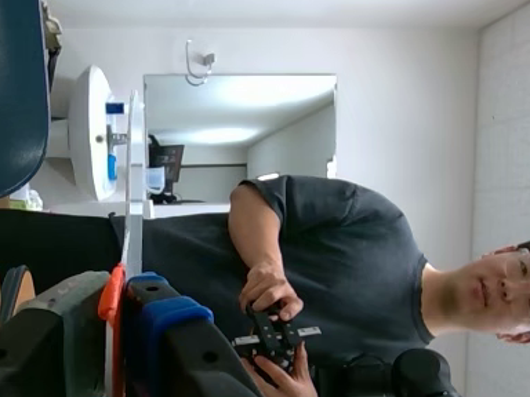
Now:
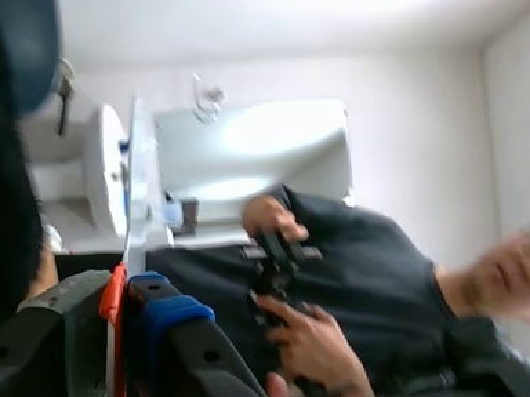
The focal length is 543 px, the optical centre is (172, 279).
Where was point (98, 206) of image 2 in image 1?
[81, 170]
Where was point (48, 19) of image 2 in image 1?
[36, 102]
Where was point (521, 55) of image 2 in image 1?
[516, 45]
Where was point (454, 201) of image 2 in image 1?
[434, 186]
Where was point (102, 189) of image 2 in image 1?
[86, 154]
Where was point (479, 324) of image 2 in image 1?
[428, 361]
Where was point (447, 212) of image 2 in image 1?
[426, 196]
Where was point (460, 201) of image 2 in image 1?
[439, 186]
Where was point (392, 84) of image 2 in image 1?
[386, 62]
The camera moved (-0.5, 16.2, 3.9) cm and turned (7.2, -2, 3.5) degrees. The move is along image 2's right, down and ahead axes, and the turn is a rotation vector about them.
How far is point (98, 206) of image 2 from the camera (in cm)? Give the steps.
In image 1: (81, 170)
Lens distortion: small
Without the rotation = (81, 170) rotated by (-7.2, 2, -3.5) degrees = (97, 245)
Shift in y = 245 - 206 = 39 px
Pixels from centre = 245 - 279 = -34 px
Depth = (focal length * move down - pixels from centre * move ahead) / shift = (543 * 16.2 - (-34) * 3.9) / 39 = (8796.6 - (-132.6)) / 39 = 8929.2 / 39 = 229.0 cm
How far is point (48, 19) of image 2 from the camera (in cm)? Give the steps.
In image 1: (36, 102)
Lens distortion: small
Without the rotation = (36, 102) rotated by (-7.2, 2, -3.5) degrees = (52, 184)
Shift in y = 184 - 19 = 165 px
Pixels from centre = 184 - 279 = -95 px
Depth = (focal length * move down - pixels from centre * move ahead) / shift = (543 * 16.2 - (-95) * 3.9) / 165 = (8796.6 - (-370.5)) / 165 = 9167.1 / 165 = 55.6 cm
